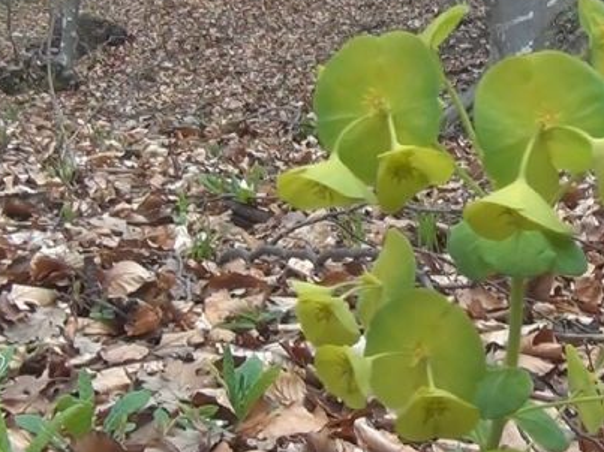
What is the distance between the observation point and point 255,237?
3.22m

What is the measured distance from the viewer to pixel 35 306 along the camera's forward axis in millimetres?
2541

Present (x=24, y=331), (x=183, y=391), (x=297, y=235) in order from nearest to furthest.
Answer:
(x=183, y=391) → (x=24, y=331) → (x=297, y=235)

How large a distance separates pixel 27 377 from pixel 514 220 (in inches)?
63.6

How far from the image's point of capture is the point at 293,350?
212 centimetres

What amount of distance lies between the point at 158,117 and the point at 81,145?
139cm

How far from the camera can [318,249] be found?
291cm

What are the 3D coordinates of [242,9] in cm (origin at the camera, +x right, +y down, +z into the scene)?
(-71, -268, 1296)

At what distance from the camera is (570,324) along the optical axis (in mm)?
2227

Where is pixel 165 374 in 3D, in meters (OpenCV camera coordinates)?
(-0.26, 0.29, 2.06)

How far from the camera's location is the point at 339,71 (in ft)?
2.49

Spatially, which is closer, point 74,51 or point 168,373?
point 168,373

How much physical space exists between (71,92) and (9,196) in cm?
520

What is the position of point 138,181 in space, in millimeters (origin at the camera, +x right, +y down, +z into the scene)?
(-676, -185, 4478)

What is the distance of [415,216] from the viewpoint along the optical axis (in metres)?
3.07

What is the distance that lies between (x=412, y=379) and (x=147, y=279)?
75.8 inches

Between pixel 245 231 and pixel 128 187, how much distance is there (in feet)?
3.63

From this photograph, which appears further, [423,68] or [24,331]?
[24,331]

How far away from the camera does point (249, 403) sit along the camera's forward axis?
1.83 metres

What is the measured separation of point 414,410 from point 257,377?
113 cm

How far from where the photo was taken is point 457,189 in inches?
150

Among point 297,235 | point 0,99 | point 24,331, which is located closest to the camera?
point 24,331

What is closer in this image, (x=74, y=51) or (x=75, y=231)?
(x=75, y=231)
